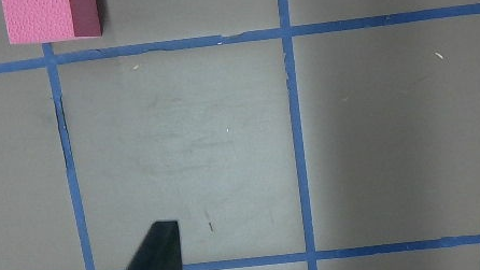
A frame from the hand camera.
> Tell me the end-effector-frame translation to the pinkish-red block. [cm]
Left 23.5 centimetres / up 6.5 centimetres / forward 29.7 centimetres.
